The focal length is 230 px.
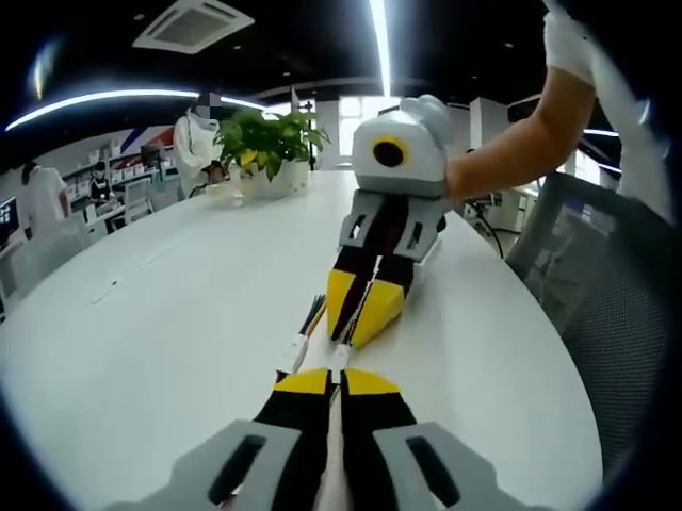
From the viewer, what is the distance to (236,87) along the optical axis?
11.341ft

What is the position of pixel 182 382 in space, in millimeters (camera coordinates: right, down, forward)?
(-113, 85, 118)

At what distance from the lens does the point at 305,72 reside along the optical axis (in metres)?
3.456

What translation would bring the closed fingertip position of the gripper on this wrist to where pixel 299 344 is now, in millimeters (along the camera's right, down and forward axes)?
(-25, 6, 29)

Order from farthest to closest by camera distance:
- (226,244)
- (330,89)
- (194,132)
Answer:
(330,89)
(194,132)
(226,244)

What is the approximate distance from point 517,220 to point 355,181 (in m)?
3.452

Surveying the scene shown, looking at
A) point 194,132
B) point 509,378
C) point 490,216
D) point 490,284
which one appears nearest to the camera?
point 509,378

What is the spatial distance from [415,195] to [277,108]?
632.2cm

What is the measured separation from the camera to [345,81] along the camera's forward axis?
3.913 m

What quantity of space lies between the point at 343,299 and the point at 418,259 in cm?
6.0

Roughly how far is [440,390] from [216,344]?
17.0 centimetres

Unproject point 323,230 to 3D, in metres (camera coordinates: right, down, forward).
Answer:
(-0.026, -0.061, 0.391)

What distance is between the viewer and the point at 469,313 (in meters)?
0.185

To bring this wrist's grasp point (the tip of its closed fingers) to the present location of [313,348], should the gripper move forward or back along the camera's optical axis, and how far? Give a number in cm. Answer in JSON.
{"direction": "forward", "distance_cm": 3.5}

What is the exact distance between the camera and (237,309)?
0.653 ft

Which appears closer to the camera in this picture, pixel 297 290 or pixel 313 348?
pixel 313 348

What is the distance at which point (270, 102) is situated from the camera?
4.664m

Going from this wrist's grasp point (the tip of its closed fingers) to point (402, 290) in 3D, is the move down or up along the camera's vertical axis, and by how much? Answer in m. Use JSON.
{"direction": "up", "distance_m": 0.034}

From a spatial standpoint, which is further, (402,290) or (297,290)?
(297,290)

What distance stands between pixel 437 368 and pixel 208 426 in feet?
0.513

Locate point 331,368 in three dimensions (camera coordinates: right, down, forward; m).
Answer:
(-0.004, 0.065, 0.131)

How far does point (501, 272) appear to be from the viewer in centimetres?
25.2

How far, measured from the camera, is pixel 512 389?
0.105 metres

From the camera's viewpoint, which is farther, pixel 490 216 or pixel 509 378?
pixel 490 216

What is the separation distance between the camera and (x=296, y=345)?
0.153m

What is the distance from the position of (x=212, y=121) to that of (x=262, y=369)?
66.95 inches

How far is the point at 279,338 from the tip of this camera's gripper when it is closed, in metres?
0.062
